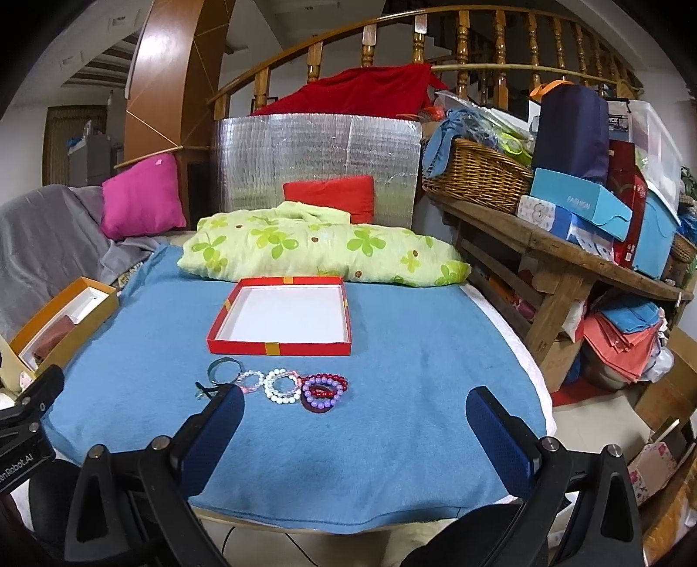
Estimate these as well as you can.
Operator: Could you check which is nearer to the camera, point (214, 304) or point (291, 387)?
Robot: point (291, 387)
Operator: Could you check if point (393, 443) is closer to the camera than 20 cm? Yes or no?
Robot: no
Operator: ok so point (380, 189) and point (430, 249), which one is further away from the camera in this shot
Robot: point (380, 189)
Operator: Depth of point (499, 252) from the viewer?
Robot: 101.1 cm
Operator: What distance is point (431, 95) from the camera at?
Robot: 95.3 cm
Operator: Calculate the distance from point (214, 304) to point (380, 189).
Robot: 91.9 cm
Operator: I want to know how far point (291, 387) is from point (430, 249).
Robot: 57.3 cm
